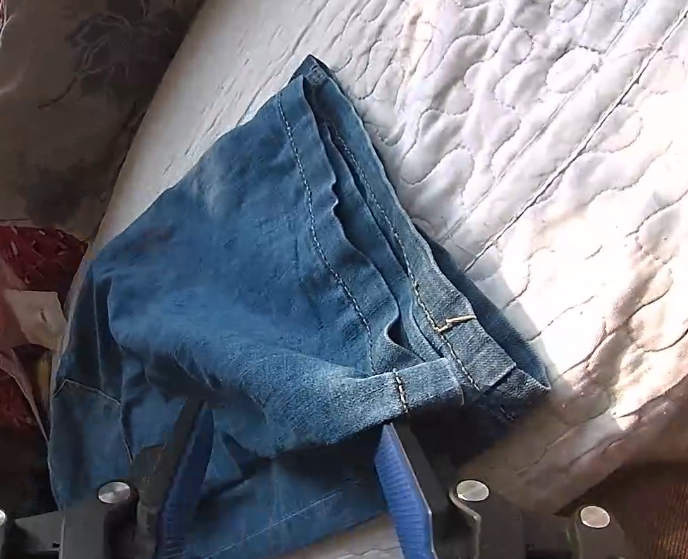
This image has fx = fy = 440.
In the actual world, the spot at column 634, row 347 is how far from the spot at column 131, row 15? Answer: About 53.7 cm apart.
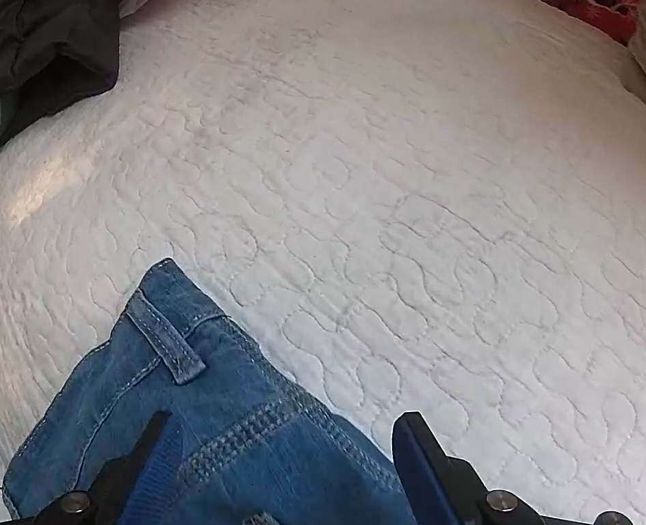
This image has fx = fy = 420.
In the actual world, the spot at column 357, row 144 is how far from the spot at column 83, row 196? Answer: About 17.0 cm apart.
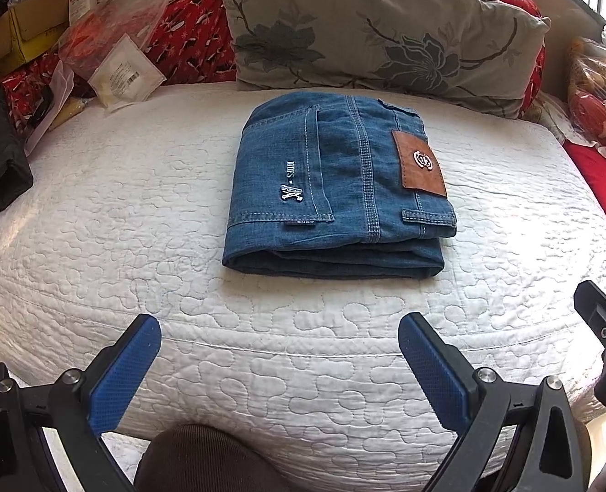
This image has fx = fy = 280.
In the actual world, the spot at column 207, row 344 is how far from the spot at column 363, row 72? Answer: About 51.0 cm apart.
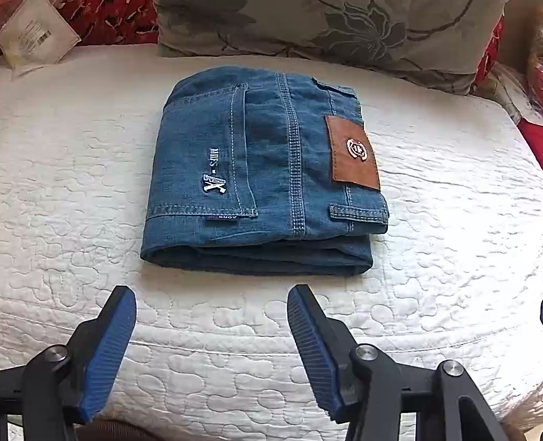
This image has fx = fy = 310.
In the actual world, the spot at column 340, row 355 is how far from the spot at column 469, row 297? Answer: About 28.2 cm apart.
